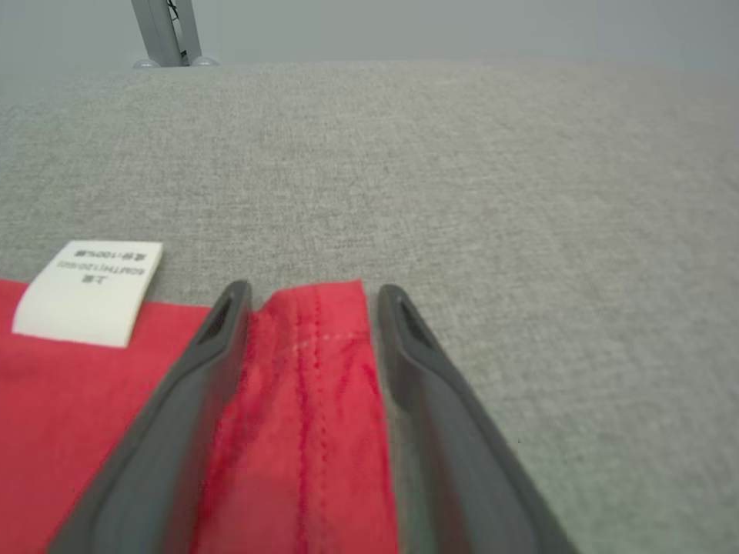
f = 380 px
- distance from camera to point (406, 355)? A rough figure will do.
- Point (406, 355) sits about 8 centimetres away.
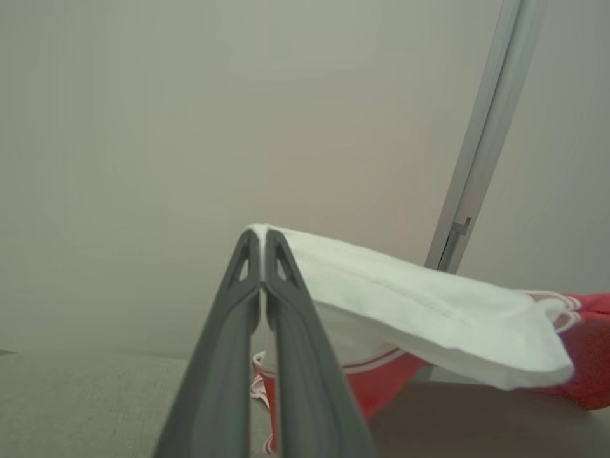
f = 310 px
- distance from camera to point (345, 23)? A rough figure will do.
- Point (345, 23) sits about 47 centimetres away.
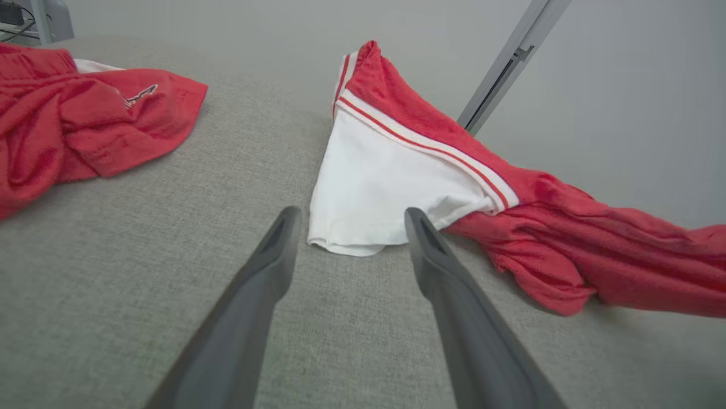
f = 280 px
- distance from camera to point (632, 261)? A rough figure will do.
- Point (632, 261) sits about 18 centimetres away.
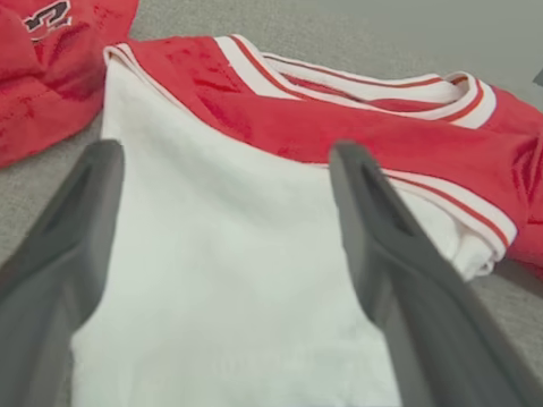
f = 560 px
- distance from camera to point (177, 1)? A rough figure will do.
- Point (177, 1) sits about 30 centimetres away.
